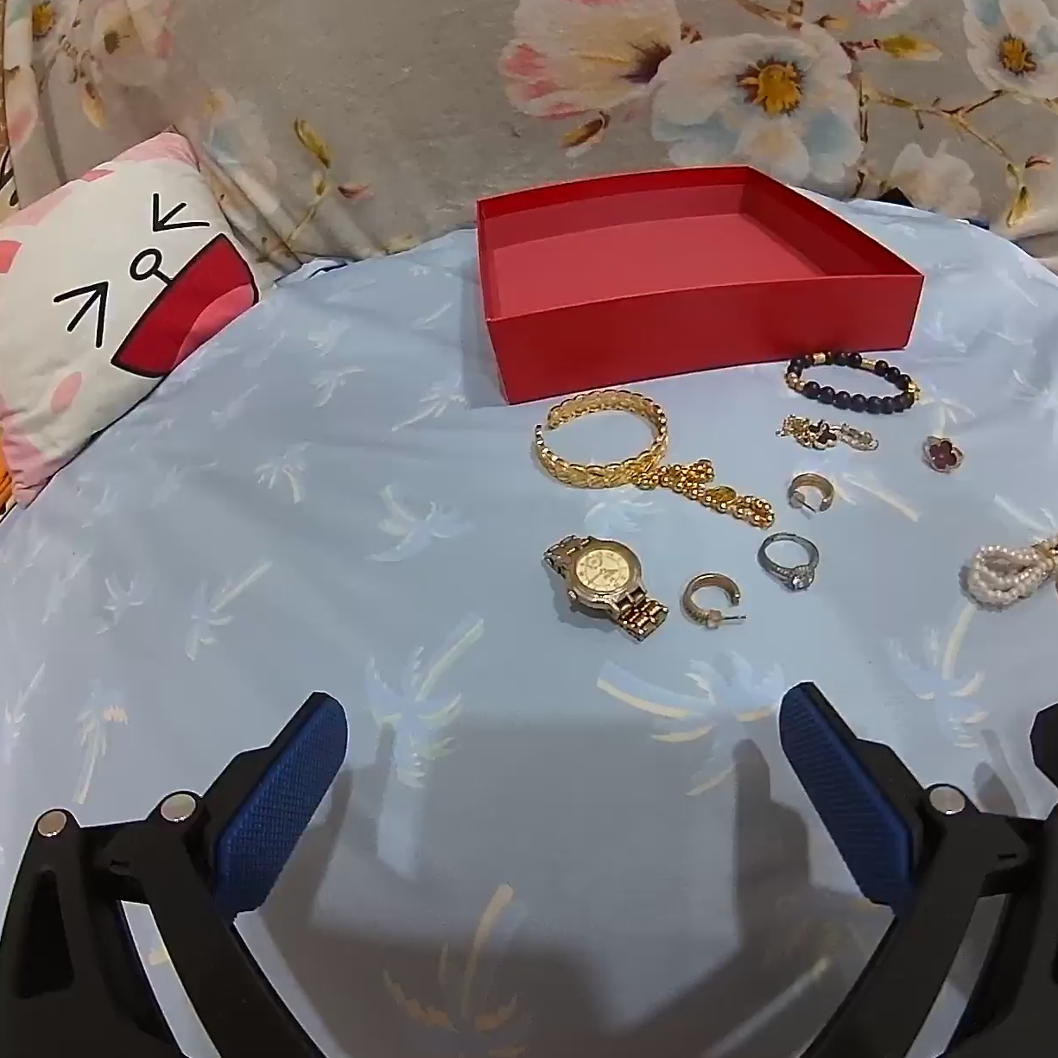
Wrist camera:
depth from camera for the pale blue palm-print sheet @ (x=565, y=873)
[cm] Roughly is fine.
11 cm.
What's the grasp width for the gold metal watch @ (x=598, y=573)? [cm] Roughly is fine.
2 cm.
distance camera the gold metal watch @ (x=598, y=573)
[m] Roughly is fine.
0.16 m.
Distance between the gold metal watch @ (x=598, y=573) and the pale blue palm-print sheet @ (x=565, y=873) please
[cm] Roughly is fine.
9 cm.
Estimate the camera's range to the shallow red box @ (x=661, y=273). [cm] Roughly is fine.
34 cm.
